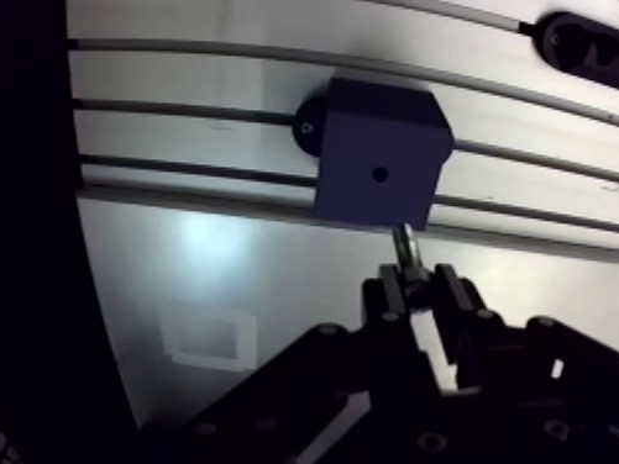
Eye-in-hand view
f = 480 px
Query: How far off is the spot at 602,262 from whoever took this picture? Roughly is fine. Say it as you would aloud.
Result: Thirty-eight centimetres.
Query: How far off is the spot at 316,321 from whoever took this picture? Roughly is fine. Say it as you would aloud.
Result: Forty-four centimetres.
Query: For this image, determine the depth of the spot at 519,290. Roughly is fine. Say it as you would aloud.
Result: Forty-one centimetres.
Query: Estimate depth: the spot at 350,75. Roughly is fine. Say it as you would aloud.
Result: Thirty-two centimetres.
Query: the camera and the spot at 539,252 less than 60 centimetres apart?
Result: Yes.
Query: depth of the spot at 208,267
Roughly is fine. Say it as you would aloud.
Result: Forty-one centimetres.
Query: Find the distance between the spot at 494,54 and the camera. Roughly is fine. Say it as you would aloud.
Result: Thirty centimetres.
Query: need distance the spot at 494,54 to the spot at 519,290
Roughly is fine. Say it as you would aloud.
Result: Twenty-two centimetres.
